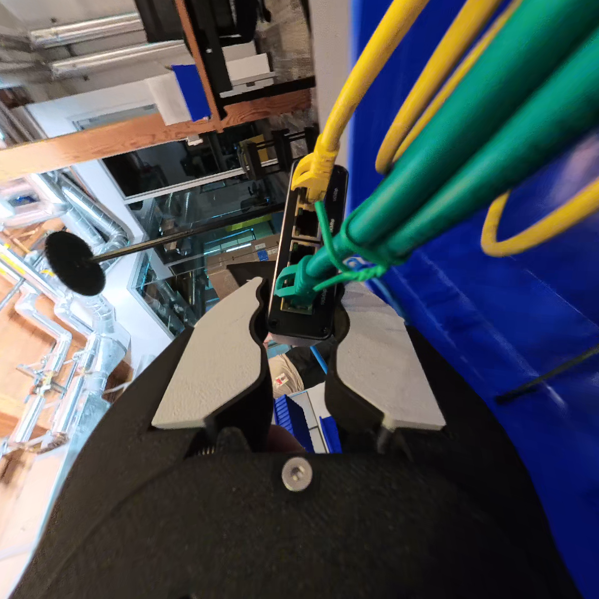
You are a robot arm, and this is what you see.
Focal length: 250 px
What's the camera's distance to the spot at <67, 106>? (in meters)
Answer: 2.730
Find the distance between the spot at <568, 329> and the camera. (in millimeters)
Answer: 146
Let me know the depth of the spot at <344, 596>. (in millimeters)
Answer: 36
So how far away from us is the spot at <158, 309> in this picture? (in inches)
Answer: 164.6
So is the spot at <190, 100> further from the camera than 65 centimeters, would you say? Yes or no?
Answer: Yes.
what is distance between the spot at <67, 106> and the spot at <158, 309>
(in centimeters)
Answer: 269.9
